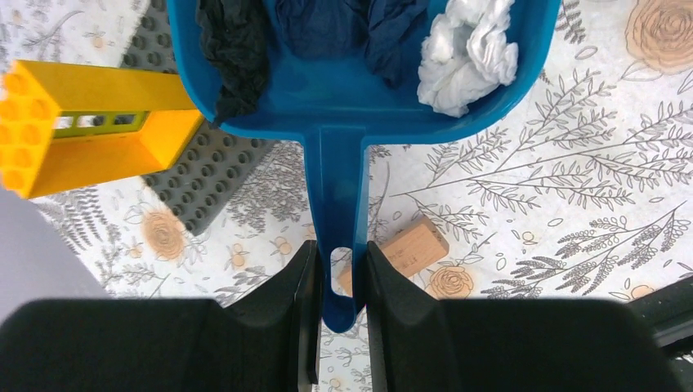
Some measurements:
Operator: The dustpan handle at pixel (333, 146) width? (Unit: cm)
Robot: It measures about 1.8 cm.
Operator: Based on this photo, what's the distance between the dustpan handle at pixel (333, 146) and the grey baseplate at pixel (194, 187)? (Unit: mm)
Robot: I get 186 mm.
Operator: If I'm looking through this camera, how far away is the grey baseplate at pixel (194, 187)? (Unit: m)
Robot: Around 0.266 m.
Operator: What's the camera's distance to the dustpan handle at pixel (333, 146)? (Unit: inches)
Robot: It's 4.6 in away.
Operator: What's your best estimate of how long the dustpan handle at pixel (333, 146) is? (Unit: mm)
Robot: I make the dustpan handle at pixel (333, 146) about 74 mm.
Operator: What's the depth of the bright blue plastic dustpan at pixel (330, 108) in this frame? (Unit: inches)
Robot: 5.0 in.
